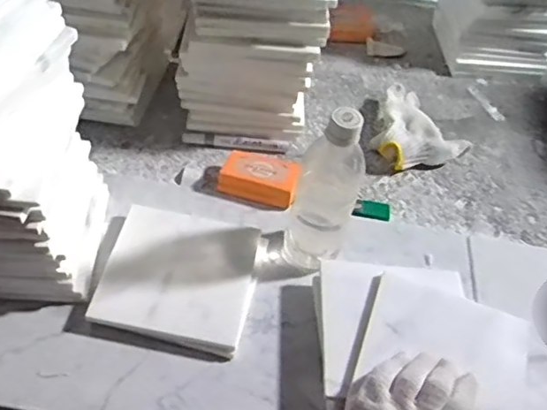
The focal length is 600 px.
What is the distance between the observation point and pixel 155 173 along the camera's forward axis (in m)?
0.76

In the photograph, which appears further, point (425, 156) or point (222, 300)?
point (425, 156)

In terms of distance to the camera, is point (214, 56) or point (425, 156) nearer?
point (214, 56)

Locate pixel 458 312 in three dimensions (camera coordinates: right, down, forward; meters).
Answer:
(0.186, 0.108, 0.608)

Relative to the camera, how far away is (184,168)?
0.77m

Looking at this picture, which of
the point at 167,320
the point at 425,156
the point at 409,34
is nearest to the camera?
the point at 167,320

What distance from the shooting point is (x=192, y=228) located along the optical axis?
0.67 metres

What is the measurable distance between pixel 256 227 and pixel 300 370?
179 millimetres

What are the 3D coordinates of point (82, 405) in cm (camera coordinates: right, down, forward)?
(-17.7, 18.5, 54.8)

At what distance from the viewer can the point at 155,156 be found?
0.78 metres

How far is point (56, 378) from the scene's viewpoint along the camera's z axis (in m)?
0.56

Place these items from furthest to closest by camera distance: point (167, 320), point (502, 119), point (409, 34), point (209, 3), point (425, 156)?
point (409, 34)
point (502, 119)
point (425, 156)
point (209, 3)
point (167, 320)

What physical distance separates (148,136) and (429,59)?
470mm

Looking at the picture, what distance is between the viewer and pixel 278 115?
77.7cm

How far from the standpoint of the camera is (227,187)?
732mm

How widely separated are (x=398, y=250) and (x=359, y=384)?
0.729 feet

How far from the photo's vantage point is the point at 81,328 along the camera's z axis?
0.59 meters

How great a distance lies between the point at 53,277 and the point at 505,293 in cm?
47.7

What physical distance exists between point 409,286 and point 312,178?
0.493 ft

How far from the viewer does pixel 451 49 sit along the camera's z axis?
931 mm

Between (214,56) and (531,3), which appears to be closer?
(214,56)

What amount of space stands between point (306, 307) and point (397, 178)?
0.818ft

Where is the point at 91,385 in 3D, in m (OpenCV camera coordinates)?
(-0.172, 0.171, 0.560)
